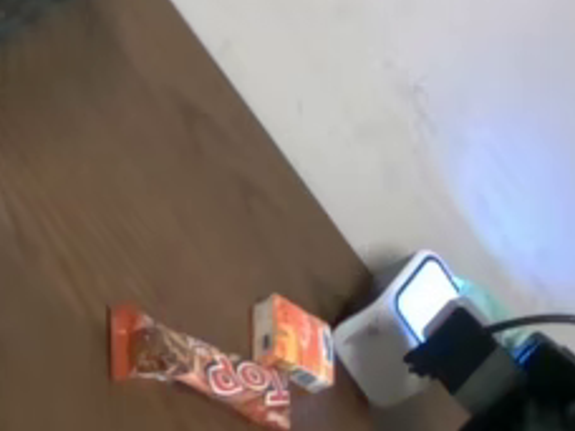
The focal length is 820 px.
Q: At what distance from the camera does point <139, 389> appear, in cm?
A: Roughly 52.8 cm.
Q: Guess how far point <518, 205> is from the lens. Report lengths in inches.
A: Looks like 30.7 in.
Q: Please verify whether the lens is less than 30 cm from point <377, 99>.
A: No.
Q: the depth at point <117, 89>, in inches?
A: About 25.5 in from the camera.
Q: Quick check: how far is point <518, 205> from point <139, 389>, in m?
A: ~0.421 m
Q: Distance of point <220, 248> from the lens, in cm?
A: 66.2 cm.
